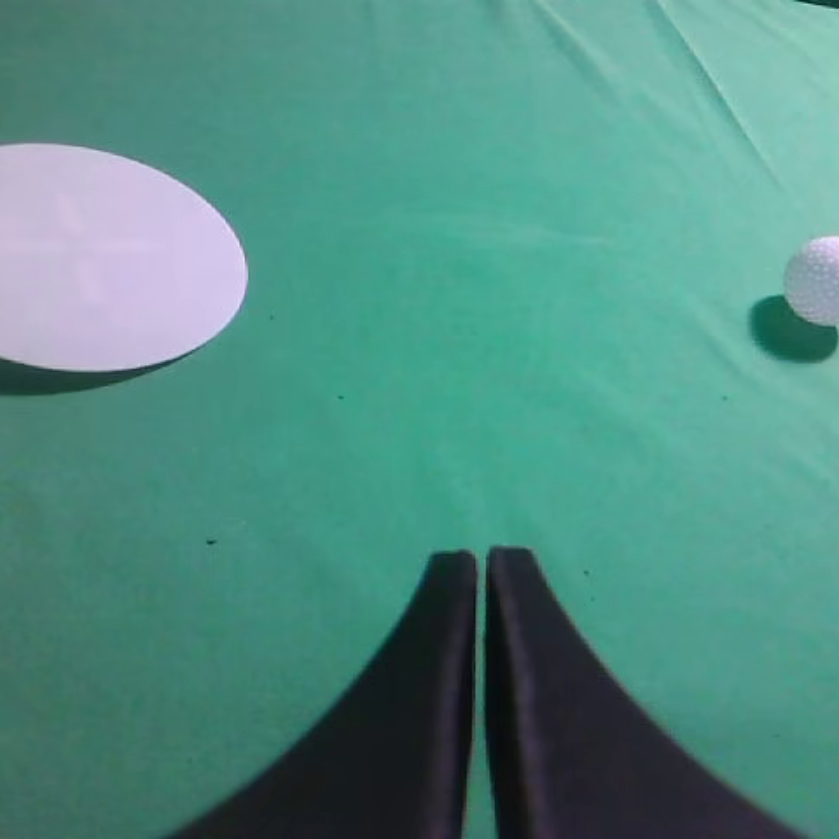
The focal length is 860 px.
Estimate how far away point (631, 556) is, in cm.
28.4
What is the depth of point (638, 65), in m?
0.553
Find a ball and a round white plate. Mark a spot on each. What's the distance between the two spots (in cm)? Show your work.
Ball: pixel (831, 287), depth ≈ 37.3 cm
Round white plate: pixel (65, 257), depth ≈ 30.6 cm
Gap in the image plane ≈ 29.9 cm
Depth gap = 37.3 - 30.6 = 6.7 cm
Total distance = sqrt(gap in the image plane^2 + depth gap^2) = sqrt(29.9^2 + 6.7^2) = 30.6 cm
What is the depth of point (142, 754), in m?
0.209
